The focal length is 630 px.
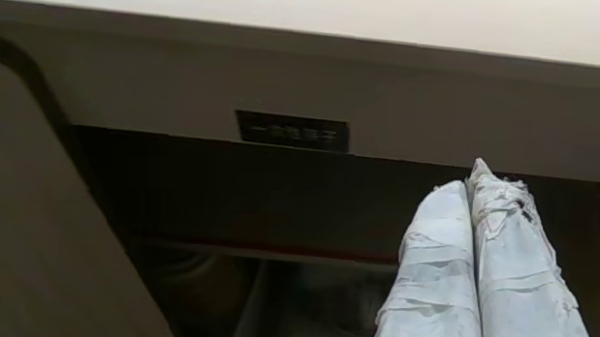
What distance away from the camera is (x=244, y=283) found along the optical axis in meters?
0.922

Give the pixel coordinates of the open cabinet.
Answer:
(338, 267)

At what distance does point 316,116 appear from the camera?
37.8 centimetres

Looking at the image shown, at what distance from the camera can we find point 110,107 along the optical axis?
0.409 meters

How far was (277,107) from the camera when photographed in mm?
379

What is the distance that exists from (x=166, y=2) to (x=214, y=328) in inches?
26.54

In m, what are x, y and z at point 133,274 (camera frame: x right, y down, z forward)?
(-0.139, 0.092, 0.557)

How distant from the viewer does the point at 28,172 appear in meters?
0.451

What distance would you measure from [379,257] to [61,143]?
367 millimetres

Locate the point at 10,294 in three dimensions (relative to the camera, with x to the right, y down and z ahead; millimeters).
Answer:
(-264, 120, 622)

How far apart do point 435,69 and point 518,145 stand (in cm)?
8.6

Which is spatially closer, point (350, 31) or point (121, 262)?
point (350, 31)

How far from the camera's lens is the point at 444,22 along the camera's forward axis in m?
0.316

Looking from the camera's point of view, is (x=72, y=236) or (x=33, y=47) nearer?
(x=33, y=47)

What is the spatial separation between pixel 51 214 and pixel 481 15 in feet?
1.122

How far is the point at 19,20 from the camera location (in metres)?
0.347

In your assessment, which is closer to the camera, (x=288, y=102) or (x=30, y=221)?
(x=288, y=102)

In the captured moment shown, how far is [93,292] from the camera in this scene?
0.594 m
